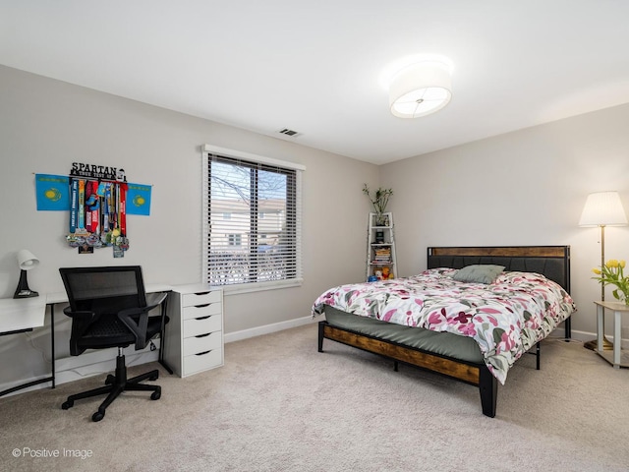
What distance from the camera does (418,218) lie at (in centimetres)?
482

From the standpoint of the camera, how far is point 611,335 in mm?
3266

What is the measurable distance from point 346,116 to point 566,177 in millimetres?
2570

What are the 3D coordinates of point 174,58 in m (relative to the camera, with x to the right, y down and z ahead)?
(-1.04, -1.31, 2.30)

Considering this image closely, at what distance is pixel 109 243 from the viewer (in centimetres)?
274

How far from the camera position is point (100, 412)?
193cm

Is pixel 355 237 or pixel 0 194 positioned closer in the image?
pixel 0 194

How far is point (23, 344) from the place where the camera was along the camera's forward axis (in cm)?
237

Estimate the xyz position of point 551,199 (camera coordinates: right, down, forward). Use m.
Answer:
(2.73, -0.42, 3.58)

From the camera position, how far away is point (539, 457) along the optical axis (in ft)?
5.20

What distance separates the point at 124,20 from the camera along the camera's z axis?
1.90 m

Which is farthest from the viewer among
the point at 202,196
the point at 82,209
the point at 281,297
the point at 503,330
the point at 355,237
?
the point at 355,237

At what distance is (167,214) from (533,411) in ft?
11.0

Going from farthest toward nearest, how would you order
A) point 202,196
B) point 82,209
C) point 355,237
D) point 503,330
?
point 355,237 > point 202,196 > point 82,209 > point 503,330

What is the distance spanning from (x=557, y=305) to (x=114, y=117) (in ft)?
14.6

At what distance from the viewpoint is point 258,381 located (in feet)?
8.20

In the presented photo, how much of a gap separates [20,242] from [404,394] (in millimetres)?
3114

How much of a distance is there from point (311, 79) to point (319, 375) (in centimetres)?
247

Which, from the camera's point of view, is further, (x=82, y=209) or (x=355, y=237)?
(x=355, y=237)

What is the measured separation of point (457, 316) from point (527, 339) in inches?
23.2

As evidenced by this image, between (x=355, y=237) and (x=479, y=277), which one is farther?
(x=355, y=237)

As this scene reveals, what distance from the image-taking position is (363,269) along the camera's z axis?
16.6ft

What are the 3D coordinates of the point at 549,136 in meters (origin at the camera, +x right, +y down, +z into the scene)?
(2.72, -1.15, 3.59)
